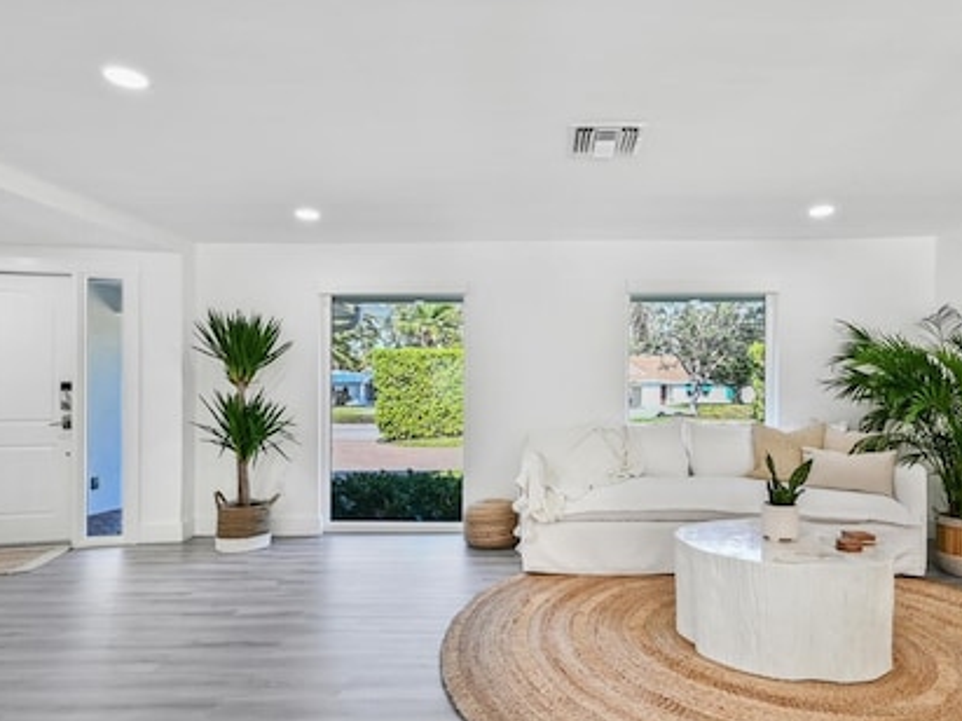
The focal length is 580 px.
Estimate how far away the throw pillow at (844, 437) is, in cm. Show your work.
Endpoints: (825, 428), (868, 436)
Actual size ~ 31.0 cm
Size in pixels = sqrt((868 - 825)**2 + (436 - 428)**2) = 44 px
Depth = focal length * actual size / size in pixels = 580 * 31.0 / 44 = 408.6 cm
